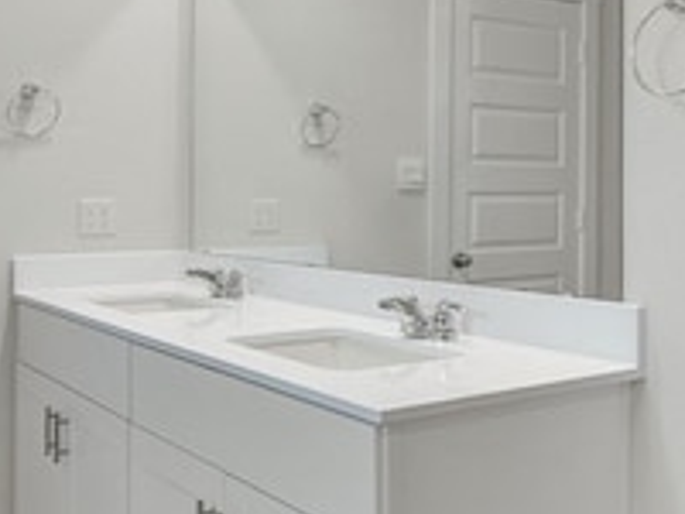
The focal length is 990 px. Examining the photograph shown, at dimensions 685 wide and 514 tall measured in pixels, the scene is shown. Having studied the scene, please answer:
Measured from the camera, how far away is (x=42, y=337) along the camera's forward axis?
2616 mm

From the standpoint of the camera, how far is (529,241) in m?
1.87

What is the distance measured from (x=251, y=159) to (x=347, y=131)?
18.1 inches

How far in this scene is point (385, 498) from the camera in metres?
1.31

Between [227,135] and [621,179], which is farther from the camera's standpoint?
[227,135]

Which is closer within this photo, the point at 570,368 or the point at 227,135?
the point at 570,368

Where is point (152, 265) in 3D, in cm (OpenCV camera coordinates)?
(-58, 3, 305)

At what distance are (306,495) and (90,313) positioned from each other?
105cm

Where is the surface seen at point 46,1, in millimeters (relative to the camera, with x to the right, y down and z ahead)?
(-837, -721, 2879)

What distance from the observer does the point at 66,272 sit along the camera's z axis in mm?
2909

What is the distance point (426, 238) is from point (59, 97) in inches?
52.6

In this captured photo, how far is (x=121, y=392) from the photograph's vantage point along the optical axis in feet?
6.91

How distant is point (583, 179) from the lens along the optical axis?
1.74 metres

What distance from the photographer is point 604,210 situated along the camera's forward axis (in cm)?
167

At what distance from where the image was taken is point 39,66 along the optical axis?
2872mm

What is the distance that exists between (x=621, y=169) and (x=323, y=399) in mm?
642

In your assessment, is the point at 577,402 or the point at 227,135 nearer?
the point at 577,402

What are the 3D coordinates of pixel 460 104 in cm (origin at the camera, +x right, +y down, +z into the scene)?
(25, -32, 207)

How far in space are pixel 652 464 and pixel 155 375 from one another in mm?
955

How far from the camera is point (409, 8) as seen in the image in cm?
220

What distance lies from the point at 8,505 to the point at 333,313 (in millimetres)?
1194
